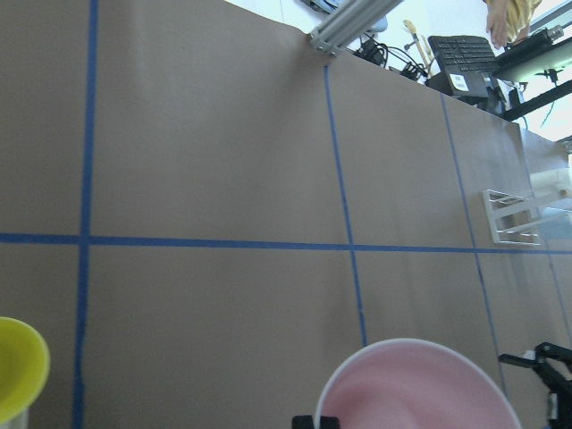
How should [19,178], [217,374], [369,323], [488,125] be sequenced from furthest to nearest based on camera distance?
[488,125]
[369,323]
[217,374]
[19,178]

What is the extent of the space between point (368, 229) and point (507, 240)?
504 millimetres

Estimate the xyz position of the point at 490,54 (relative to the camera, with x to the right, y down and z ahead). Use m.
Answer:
(0.744, -0.595, 1.513)

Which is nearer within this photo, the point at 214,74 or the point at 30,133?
the point at 30,133

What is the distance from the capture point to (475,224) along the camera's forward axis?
0.95 m

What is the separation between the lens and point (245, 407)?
1.606ft

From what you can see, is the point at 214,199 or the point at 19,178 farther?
the point at 214,199

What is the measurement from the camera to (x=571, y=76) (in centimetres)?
133.0

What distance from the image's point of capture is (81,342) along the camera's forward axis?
0.41 metres

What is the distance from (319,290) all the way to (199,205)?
0.710ft

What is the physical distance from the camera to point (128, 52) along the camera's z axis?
52.6 cm

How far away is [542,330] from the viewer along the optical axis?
1013 millimetres

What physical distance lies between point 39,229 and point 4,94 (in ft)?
0.48

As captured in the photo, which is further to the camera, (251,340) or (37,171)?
(251,340)

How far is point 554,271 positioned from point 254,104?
1003mm

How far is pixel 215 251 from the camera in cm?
52.3

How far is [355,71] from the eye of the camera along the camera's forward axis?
823mm

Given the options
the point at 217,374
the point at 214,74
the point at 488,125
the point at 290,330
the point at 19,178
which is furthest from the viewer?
the point at 488,125

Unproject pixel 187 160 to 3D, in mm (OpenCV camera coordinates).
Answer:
(-128, -73, 535)

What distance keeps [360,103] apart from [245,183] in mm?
346

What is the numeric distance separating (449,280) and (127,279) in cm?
62.1

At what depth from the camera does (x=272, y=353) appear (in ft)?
1.75

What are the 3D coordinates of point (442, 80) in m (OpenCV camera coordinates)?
(0.440, -0.383, 1.168)
